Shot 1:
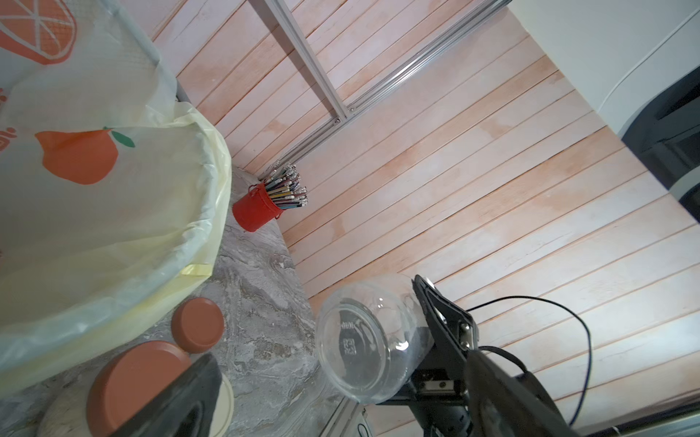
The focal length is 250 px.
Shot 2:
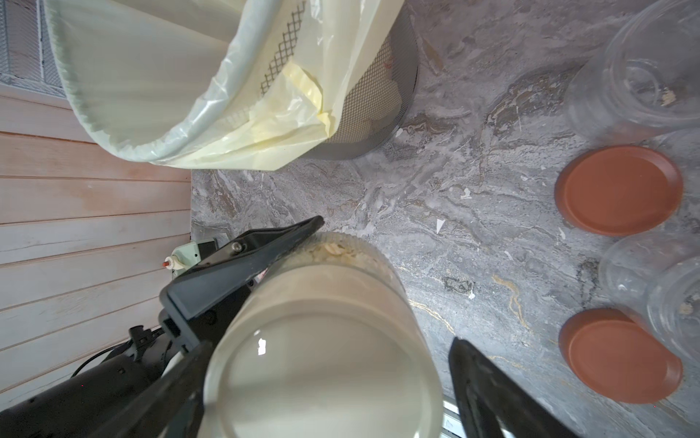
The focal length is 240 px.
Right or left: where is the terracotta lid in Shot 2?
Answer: Right
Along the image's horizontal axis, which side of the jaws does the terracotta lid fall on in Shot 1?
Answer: Left
